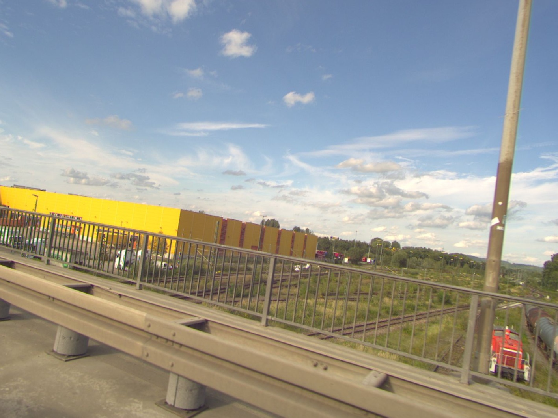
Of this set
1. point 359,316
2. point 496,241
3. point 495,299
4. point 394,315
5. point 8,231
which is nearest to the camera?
point 495,299

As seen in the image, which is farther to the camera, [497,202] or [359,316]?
[359,316]

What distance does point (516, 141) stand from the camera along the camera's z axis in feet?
15.3

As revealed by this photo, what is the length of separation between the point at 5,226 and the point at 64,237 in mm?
1950

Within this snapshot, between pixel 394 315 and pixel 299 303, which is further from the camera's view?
pixel 394 315

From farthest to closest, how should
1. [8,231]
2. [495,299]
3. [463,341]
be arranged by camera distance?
[463,341]
[8,231]
[495,299]

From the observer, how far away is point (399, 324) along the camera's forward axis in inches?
2369

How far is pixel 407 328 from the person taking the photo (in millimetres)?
53751

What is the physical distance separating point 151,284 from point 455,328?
157 ft

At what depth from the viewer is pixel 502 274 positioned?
4543 mm

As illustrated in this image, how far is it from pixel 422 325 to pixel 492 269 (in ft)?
208

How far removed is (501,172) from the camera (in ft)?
15.3

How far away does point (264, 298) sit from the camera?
63.5 meters

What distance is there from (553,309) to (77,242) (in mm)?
7309

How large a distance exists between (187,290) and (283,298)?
55.9 ft

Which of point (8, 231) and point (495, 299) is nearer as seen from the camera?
point (495, 299)

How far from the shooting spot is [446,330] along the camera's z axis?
60.2 m

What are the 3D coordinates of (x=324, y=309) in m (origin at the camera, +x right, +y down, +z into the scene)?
(6.28, 13.69, 55.45)

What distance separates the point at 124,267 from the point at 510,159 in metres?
5.90

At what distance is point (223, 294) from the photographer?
5842 centimetres

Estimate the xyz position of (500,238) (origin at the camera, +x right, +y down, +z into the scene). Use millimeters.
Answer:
(2465, 328, 4585)

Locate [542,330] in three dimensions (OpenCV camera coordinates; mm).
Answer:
(2659, 1193, 4150)

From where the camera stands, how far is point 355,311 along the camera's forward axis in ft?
203
